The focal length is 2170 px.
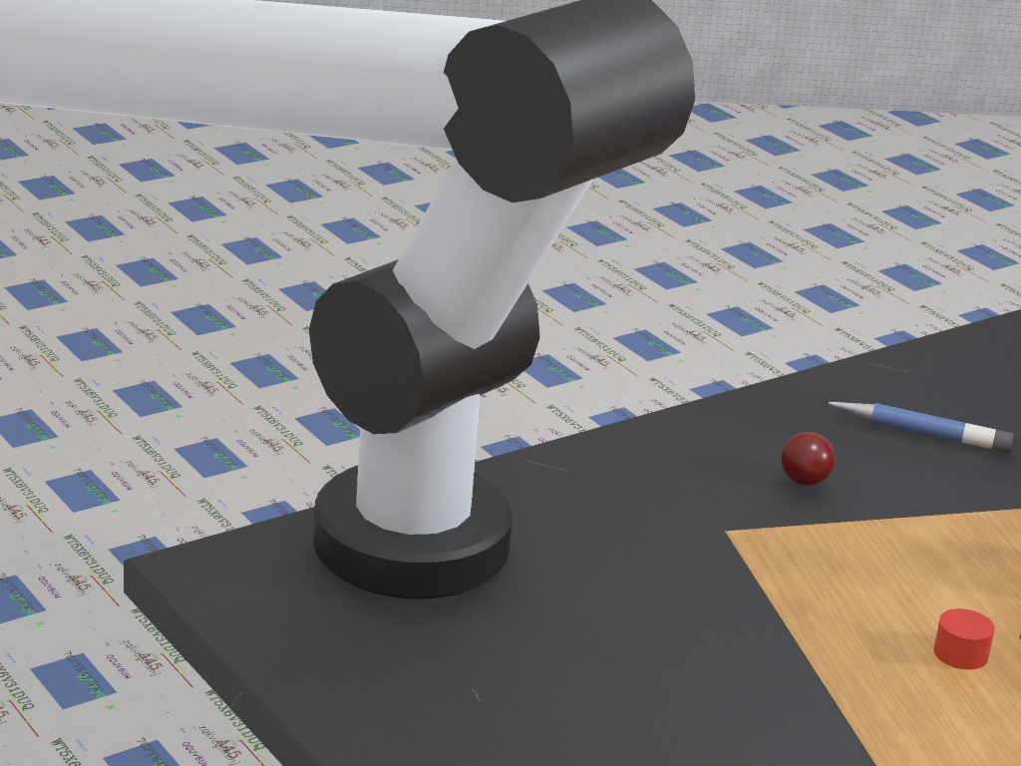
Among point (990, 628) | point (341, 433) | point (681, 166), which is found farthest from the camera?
point (681, 166)

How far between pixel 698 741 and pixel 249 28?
1.662ft

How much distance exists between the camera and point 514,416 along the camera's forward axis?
3017mm

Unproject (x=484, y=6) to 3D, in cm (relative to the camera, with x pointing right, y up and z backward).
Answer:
(-5.0, 70.9, -408.7)

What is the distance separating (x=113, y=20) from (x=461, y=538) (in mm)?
401

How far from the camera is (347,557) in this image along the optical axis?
1426 mm

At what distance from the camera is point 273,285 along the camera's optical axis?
10.922 ft

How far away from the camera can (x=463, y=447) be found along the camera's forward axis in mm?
1418

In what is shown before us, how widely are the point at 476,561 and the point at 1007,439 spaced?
1.549 feet

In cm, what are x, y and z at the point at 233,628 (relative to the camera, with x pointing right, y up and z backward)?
(-17.6, -15.7, -138.3)

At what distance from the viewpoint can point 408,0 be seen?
4070 mm

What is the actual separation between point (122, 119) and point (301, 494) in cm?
133.6

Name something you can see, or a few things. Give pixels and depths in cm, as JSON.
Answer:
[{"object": "marker", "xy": [931, 425], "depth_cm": 167.8}]

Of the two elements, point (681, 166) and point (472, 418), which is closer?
point (472, 418)

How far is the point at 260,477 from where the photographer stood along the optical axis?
2817mm

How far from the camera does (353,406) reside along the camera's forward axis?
4.569 ft

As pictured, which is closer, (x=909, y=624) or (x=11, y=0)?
(x=11, y=0)

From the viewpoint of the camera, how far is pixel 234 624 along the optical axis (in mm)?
1387
